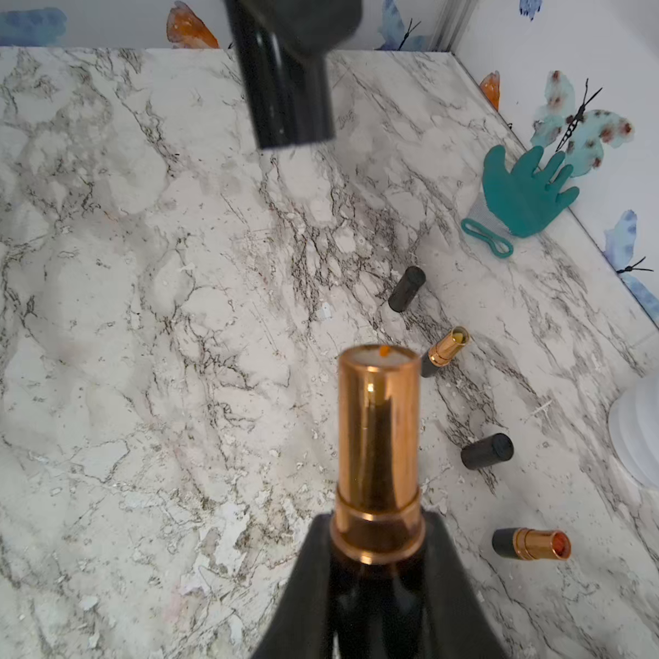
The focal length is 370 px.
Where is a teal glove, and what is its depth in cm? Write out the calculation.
Position in the image: (519, 202)
Edges: (484, 160), (546, 226)
Apparent size = sqrt((546 - 484)^2 + (226 - 160)^2) = 91 px
Physical size: about 11.3 cm
Depth = focal length * physical size / apparent size = 370 * 11.3 / 91 = 45.9 cm
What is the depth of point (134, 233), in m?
0.314
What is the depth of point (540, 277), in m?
0.444
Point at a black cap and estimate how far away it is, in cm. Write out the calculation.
Position in the image: (413, 280)
Edges: (394, 310), (420, 268)
Apparent size = sqrt((420 - 394)^2 + (310 - 268)^2) = 49 px
Physical size: about 4.7 cm
Depth = focal length * physical size / apparent size = 370 * 4.7 / 49 = 35.5 cm
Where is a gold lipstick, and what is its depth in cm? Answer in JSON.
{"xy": [446, 348], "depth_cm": 29.6}
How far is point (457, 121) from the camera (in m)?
0.533
